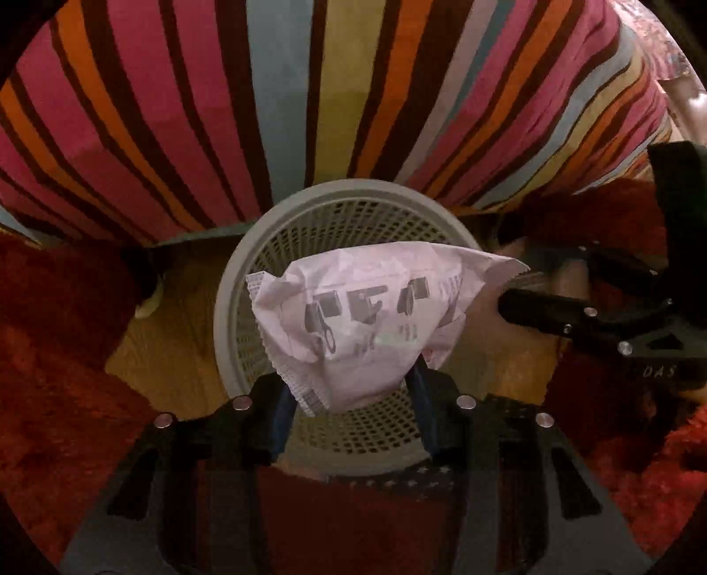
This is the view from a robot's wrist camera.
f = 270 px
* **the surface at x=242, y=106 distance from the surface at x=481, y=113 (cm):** 16.7
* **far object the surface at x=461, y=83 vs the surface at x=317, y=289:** surface at x=461, y=83
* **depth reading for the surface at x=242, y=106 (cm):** 11.8
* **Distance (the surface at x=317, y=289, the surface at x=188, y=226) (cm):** 20.1
